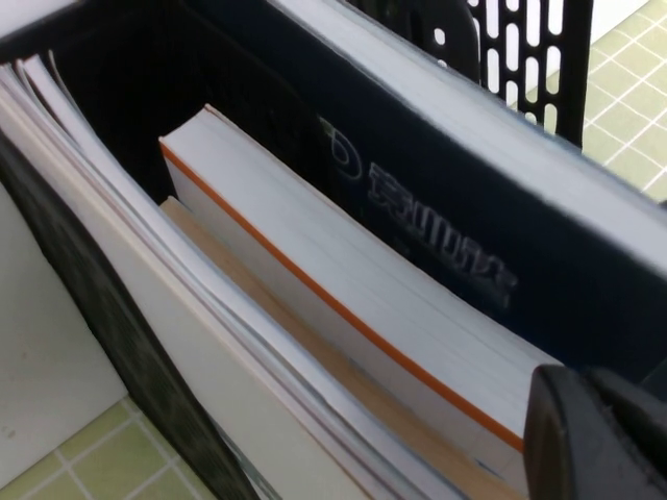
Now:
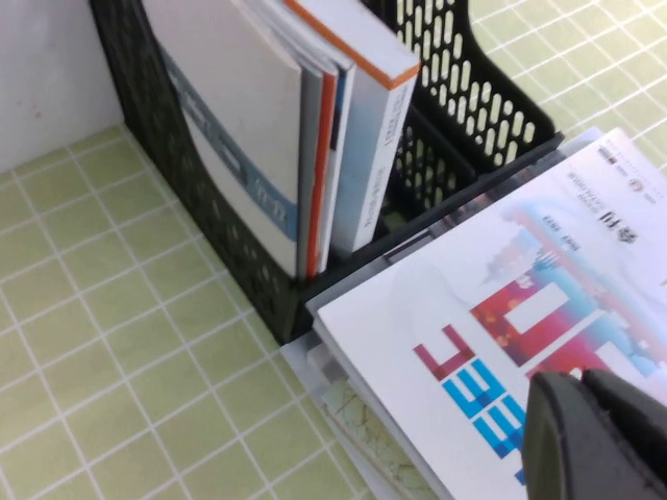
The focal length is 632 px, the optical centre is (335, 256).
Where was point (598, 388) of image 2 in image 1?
on the gripper
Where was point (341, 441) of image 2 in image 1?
out of view
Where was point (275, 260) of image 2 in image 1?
out of view
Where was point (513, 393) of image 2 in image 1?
out of view
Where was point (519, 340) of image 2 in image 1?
out of view
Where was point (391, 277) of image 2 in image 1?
out of view
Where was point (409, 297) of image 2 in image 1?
out of view
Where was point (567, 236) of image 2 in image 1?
out of view
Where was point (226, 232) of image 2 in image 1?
out of view
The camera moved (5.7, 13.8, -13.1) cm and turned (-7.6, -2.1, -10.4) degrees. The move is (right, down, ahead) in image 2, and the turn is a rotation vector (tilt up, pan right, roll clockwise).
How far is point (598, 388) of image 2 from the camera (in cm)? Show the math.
Same point in image 1: it moves with the camera, so can't triangulate
Depth by eye ≈ 10.4 cm
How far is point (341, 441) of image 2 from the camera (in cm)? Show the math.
Same point in image 1: out of view, so can't triangulate
Depth by eye ≈ 45.7 cm
